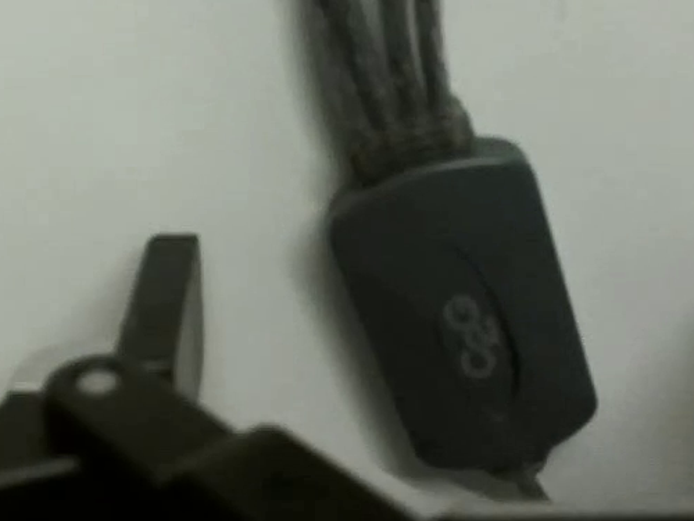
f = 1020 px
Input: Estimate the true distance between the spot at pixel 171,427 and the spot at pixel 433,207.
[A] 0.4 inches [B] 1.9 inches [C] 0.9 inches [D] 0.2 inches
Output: B
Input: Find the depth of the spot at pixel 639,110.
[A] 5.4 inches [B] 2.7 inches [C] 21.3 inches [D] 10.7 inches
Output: A
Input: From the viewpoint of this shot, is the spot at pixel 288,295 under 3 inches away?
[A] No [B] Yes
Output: A
